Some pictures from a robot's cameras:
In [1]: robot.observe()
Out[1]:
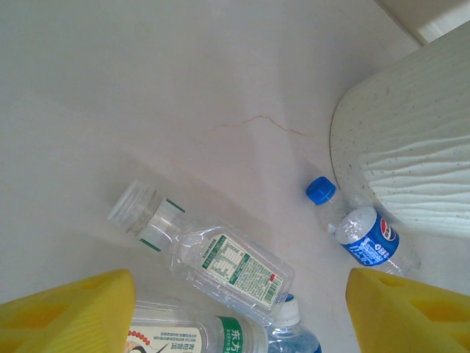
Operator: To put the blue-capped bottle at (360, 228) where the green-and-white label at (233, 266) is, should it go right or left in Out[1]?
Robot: Left.
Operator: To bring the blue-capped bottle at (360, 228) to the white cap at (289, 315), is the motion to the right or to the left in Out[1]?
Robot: Left.
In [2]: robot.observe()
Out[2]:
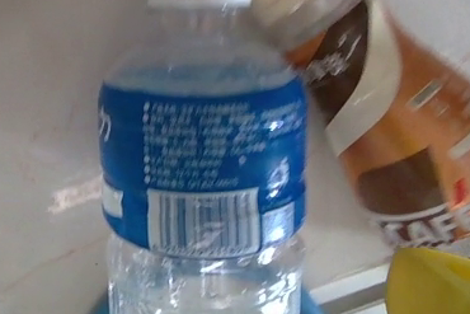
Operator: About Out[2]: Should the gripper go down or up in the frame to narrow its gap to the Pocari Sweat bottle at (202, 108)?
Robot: Up.
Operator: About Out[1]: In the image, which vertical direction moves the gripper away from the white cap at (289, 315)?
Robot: Up.
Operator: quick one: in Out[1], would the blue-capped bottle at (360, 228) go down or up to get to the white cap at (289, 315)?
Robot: Down.
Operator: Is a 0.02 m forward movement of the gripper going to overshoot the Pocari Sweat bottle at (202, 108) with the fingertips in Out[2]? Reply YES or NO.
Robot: NO.
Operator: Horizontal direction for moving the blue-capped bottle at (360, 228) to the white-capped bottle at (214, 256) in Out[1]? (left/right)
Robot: Left.
